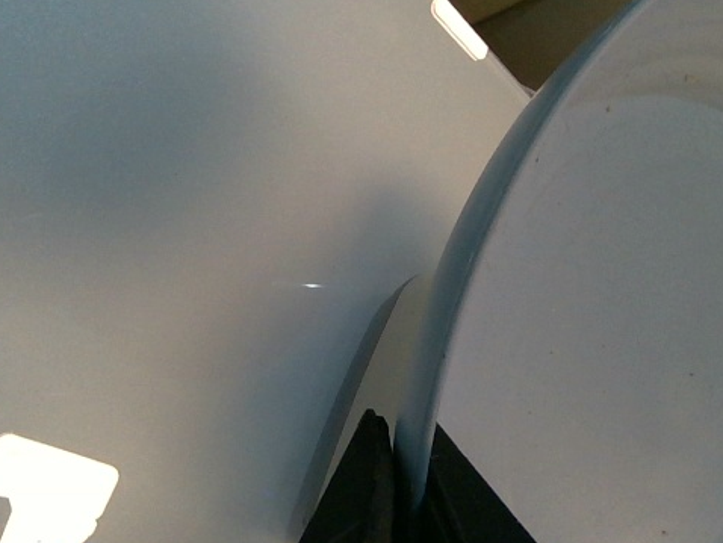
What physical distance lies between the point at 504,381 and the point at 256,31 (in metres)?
0.37

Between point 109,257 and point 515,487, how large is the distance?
0.30 metres

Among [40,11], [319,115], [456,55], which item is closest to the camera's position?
[40,11]

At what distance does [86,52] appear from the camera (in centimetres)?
35.2

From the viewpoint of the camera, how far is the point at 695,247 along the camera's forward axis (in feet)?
0.49

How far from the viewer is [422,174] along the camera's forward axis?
0.52 metres

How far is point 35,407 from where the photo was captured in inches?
12.71

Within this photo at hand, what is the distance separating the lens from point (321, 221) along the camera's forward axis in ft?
1.48

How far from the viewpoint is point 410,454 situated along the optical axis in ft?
0.28

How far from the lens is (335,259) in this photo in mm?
457

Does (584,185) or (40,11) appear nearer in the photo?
(584,185)

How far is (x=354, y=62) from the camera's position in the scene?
0.48 meters

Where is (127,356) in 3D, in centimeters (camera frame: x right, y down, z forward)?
(-14.1, 5.1, 35.7)

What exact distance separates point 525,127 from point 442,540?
0.194 feet

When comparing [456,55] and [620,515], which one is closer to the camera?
[620,515]

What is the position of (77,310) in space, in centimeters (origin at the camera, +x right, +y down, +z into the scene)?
(-16.3, 2.3, 34.0)

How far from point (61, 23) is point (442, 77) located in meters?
0.31

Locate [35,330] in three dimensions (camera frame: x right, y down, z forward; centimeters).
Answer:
(-18.1, 3.3, 32.6)

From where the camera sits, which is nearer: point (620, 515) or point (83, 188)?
point (620, 515)

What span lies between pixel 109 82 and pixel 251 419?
23.1 centimetres

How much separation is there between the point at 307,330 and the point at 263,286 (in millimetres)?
48

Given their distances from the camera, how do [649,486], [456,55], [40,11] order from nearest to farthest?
[649,486], [40,11], [456,55]

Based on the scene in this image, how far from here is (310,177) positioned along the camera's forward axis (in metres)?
0.45
